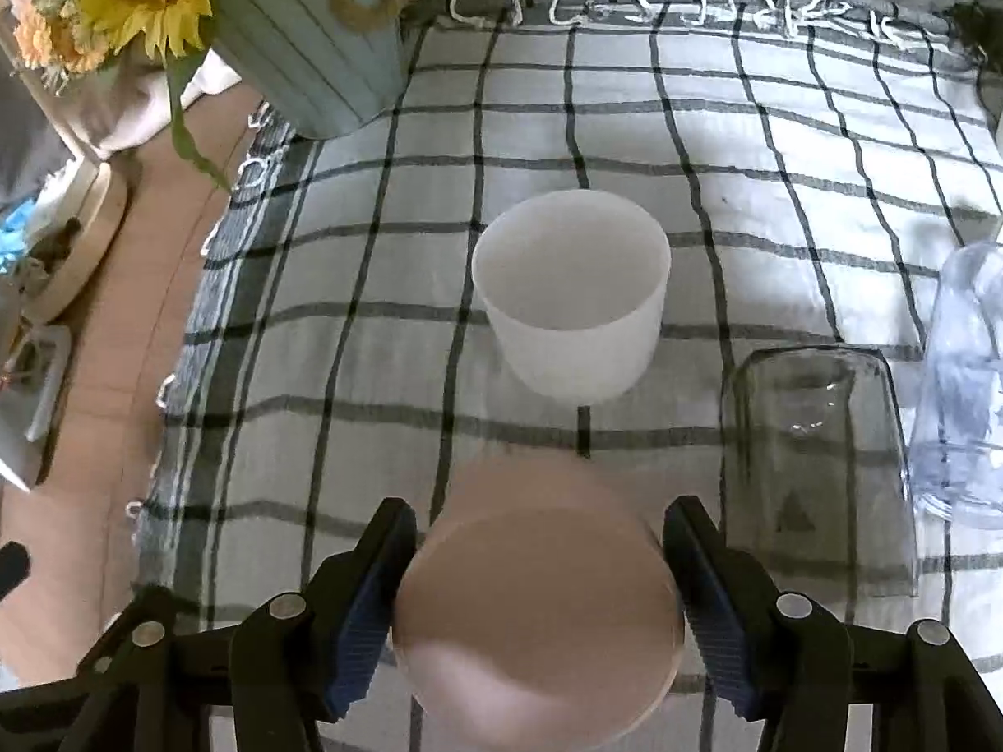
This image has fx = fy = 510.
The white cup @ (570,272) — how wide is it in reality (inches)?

2.5 in.

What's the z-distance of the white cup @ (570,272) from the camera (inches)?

6.6 in.

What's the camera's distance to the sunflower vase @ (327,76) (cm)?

25.5 cm.

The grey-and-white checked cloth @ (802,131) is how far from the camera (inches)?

10.1 in.

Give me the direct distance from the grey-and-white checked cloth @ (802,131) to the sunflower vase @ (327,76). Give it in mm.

297 mm.

